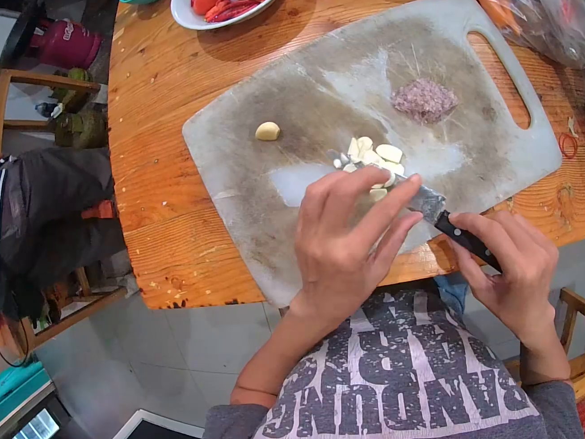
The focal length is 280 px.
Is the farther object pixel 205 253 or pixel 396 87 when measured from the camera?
pixel 205 253

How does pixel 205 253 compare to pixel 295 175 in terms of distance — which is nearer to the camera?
pixel 295 175

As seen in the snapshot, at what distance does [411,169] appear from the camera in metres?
0.25

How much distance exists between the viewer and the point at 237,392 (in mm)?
305

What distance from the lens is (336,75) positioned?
25.2cm

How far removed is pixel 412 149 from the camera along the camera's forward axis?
0.25 metres

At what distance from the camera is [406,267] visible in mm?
274

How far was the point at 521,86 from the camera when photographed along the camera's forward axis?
0.20 meters

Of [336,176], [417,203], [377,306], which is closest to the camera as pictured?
[336,176]

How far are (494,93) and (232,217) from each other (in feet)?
1.05

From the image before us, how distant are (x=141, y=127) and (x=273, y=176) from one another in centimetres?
21.4

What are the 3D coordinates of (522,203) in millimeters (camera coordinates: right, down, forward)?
(256, -23, 230)

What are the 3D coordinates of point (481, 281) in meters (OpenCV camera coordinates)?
(0.159, 0.052, 0.188)

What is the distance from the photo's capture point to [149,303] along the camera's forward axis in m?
0.36

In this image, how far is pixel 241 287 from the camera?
0.32 meters

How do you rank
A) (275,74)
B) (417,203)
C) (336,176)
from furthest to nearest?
(275,74) → (417,203) → (336,176)

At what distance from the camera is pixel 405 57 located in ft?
0.76

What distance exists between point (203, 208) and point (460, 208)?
11.27 inches

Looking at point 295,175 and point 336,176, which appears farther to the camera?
point 295,175

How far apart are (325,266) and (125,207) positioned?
317mm

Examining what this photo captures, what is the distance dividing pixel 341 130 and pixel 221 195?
14.6 cm

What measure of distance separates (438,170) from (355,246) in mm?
137

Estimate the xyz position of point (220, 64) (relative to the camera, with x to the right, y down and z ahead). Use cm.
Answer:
(-9.2, -18.8, 29.0)
